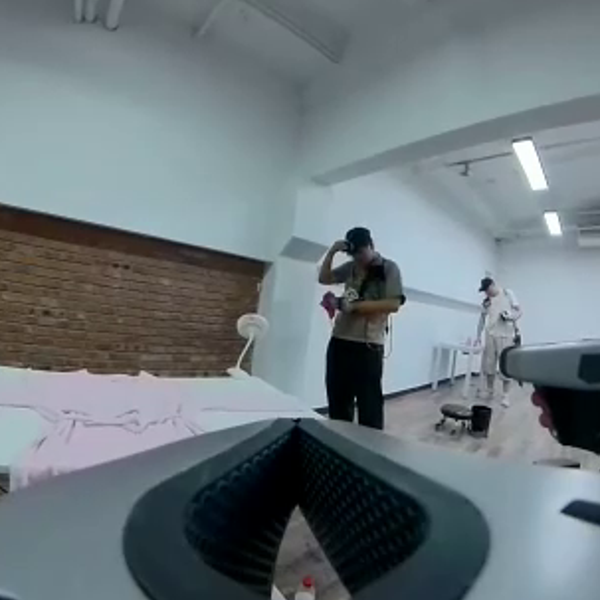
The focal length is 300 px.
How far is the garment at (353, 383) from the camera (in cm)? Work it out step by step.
Real size ≈ 36.8 cm
Endpoints: (327, 383), (381, 383)
Size in pixels = 381 − 327 = 54 px
Depth = focal length × real size ÷ size in pixels = 300 × 36.8 ÷ 54 = 204.4 cm
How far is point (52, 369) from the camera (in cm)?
150.7
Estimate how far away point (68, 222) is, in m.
1.583
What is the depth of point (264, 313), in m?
2.375
